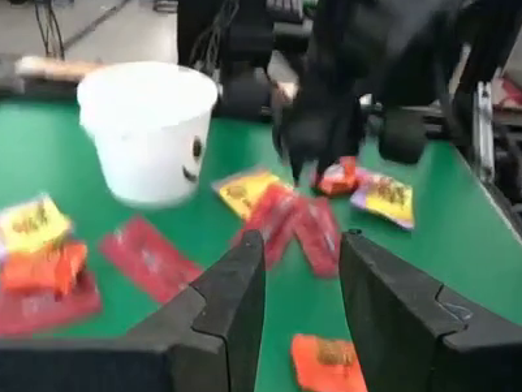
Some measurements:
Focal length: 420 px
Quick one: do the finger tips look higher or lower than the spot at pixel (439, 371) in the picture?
higher
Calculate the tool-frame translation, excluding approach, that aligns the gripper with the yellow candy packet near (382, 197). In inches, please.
right 5.0, down 5.4
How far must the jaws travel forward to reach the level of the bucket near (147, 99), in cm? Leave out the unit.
41.6
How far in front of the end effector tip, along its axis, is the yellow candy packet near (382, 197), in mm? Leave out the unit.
363
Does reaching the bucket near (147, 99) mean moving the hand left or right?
left
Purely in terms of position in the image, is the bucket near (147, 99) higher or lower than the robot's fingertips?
higher
